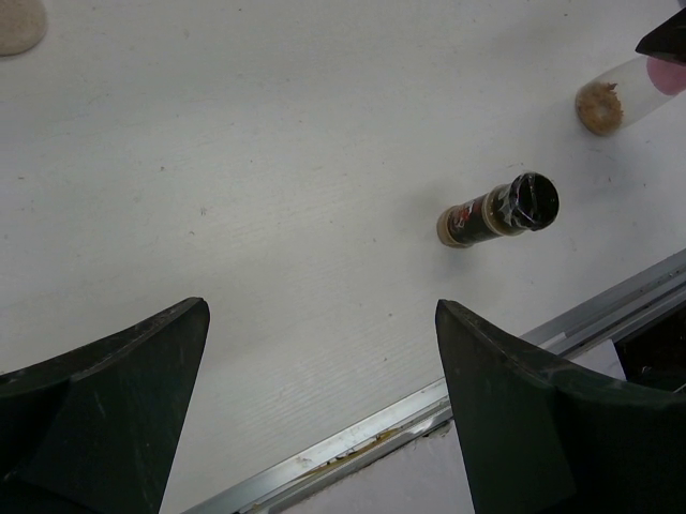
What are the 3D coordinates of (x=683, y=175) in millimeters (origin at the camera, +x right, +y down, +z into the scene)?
(410, -101, 489)

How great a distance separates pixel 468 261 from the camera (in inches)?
15.34

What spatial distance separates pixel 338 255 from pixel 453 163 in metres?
0.15

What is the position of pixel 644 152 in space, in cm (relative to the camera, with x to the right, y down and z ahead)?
(35.5, -12.4, 47.7)

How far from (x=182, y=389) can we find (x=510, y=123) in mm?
416

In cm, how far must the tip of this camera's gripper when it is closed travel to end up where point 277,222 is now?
20.5

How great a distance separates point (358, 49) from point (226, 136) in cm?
15.3

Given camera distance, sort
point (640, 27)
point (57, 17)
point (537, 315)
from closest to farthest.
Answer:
point (57, 17), point (537, 315), point (640, 27)

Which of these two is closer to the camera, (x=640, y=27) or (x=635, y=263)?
(x=635, y=263)

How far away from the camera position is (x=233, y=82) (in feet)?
1.15

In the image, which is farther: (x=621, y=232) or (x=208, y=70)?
(x=621, y=232)

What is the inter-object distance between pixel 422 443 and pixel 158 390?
29.3 centimetres

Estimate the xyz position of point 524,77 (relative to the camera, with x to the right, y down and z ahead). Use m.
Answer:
(0.201, -0.195, 0.442)

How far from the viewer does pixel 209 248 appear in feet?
1.07

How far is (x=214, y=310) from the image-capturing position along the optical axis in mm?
321

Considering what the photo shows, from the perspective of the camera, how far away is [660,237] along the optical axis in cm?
46.5

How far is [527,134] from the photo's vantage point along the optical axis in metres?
0.43

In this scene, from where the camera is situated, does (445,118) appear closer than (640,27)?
Yes

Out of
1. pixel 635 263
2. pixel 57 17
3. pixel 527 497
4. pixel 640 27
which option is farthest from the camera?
pixel 640 27

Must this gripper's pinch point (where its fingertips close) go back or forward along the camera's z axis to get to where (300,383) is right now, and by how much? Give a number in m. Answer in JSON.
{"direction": "forward", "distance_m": 0.182}

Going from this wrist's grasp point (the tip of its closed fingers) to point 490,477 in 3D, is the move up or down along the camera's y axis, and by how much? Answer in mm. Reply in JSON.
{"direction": "down", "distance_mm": 34}

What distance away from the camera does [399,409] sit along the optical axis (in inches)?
13.85

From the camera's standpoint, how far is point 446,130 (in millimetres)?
404

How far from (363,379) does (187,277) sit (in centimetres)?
16.3

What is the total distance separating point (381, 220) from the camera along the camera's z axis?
37.1 cm

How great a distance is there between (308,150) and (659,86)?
33.1 cm

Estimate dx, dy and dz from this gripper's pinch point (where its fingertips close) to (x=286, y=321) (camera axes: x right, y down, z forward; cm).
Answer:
(-3.3, 3.2, 18.6)
